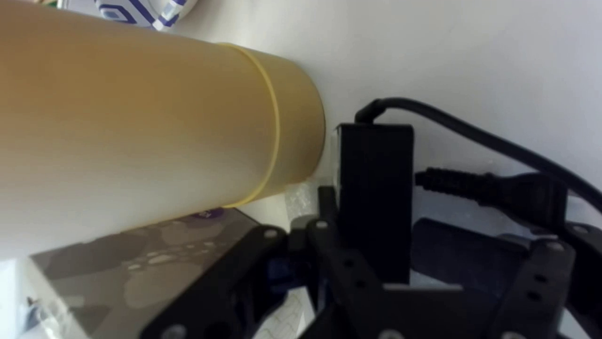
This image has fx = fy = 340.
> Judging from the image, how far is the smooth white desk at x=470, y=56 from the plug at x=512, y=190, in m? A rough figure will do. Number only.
0.06
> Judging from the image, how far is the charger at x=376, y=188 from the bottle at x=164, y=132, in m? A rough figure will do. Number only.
0.08
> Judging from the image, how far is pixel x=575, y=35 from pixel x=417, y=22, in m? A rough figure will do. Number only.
0.06
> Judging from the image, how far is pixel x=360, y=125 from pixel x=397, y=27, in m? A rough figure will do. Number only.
0.07
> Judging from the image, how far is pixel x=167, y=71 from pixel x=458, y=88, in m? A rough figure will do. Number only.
0.13
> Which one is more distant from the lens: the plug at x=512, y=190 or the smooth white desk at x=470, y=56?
smooth white desk
